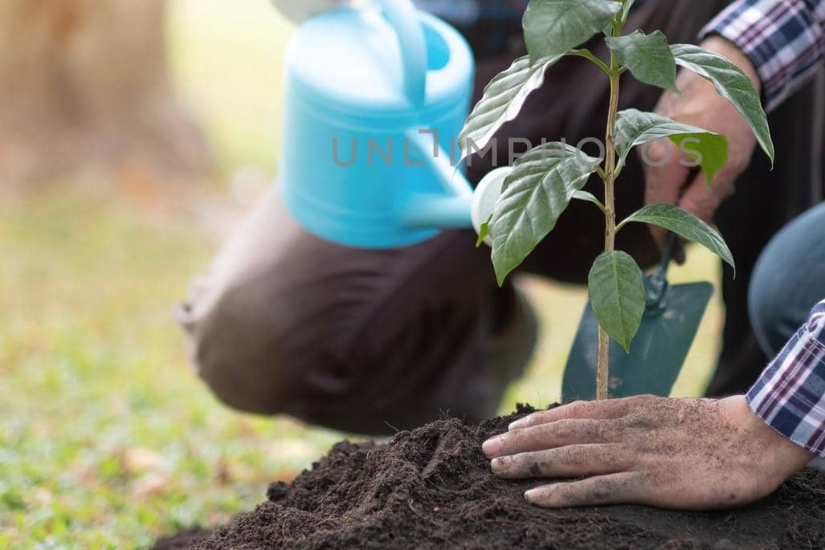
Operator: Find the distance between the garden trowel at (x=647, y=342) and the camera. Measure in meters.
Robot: 1.413 m.
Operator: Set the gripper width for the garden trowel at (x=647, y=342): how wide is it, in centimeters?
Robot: 9.5 cm.
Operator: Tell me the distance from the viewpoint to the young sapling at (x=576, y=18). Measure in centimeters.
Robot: 116.6 cm.
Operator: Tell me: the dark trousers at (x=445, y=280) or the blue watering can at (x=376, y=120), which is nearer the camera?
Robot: The blue watering can.
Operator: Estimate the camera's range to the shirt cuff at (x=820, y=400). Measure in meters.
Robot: 1.188 m.
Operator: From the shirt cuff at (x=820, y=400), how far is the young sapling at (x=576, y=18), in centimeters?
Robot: 31.3 cm.
